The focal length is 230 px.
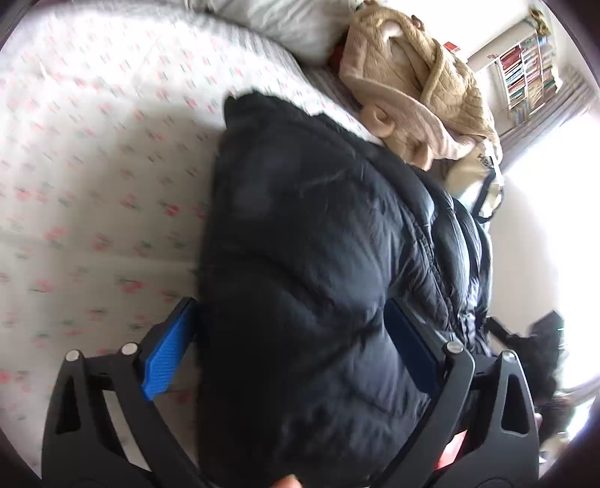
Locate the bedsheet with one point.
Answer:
(94,188)

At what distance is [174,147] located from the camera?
195 millimetres

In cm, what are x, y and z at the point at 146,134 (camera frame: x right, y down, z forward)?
(-14.2, -10.3, 17.7)

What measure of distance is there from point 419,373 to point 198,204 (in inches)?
7.83

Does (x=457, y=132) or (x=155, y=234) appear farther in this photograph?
(x=457, y=132)

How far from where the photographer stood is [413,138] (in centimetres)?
49.3

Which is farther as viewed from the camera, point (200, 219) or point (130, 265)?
point (200, 219)

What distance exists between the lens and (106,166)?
0.140m

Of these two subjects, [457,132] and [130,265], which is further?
[457,132]

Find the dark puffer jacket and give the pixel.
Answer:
(319, 263)

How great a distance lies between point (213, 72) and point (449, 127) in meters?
0.732

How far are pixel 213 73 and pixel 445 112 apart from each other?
0.721 metres

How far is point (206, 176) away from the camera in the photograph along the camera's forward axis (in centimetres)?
20.9

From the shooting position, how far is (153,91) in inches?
8.00

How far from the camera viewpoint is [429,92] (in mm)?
520

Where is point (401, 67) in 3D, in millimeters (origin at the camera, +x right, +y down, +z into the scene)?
(342, -539, 508)

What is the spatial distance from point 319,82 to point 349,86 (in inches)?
3.37

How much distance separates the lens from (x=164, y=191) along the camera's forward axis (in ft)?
0.565

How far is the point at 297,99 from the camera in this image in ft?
1.211
